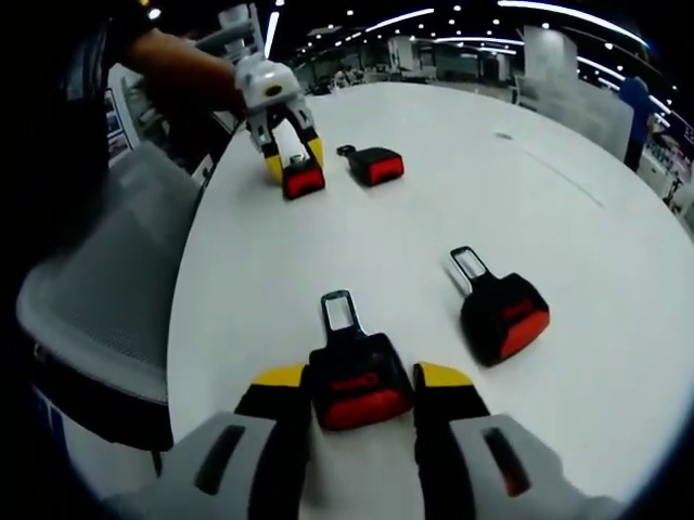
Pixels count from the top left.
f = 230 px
Depth reading at point (484, 247)? Round it. approx. 17 centimetres
Point (448, 291) is how far from the camera? Round it. approx. 15 centimetres
which one is more distant point (461, 229) or point (336, 131) point (336, 131)
Can you tell how far point (523, 361) is from the camera? Round it. approx. 11 centimetres
Find the depth of point (184, 394). Round it. approx. 12 centimetres
Say the depth of point (326, 265). Round it. approx. 19 centimetres
Measure the straight-line distance from point (461, 229) to point (184, 394). Round it. approx. 28 centimetres
